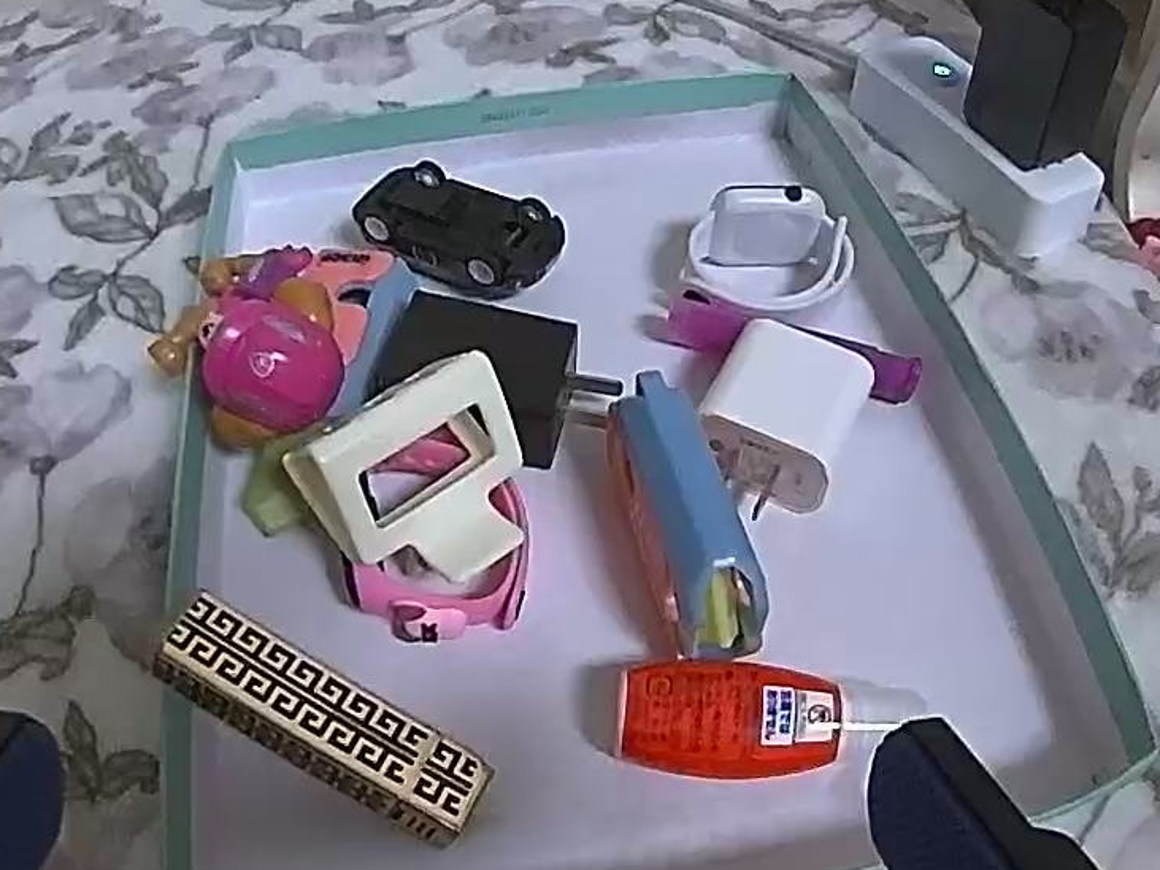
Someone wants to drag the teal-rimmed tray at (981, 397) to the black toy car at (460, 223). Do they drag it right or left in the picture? left
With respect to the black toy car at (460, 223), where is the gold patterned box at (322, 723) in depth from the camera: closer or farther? closer
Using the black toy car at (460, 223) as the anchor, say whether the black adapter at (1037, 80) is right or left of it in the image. right
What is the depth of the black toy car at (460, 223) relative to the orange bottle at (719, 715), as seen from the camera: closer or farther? farther
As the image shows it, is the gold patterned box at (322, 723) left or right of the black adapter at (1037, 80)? left
